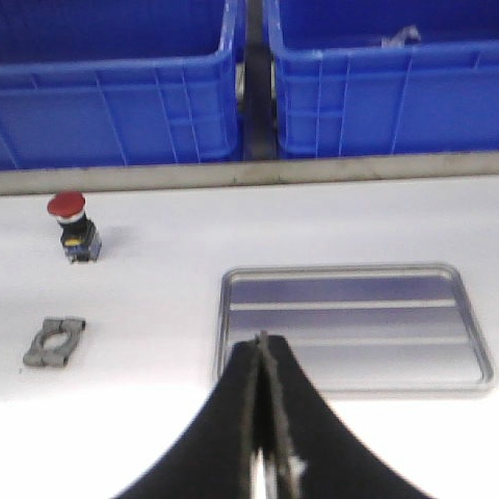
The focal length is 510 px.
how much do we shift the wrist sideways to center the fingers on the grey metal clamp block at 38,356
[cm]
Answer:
Looks like 19.6 cm to the left.
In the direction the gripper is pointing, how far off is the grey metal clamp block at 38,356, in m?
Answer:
The grey metal clamp block at 38,356 is 0.297 m ahead.
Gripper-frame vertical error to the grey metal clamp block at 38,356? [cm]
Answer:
The gripper's vertical error to the grey metal clamp block at 38,356, expressed in its own frame, is 19.1 cm down.
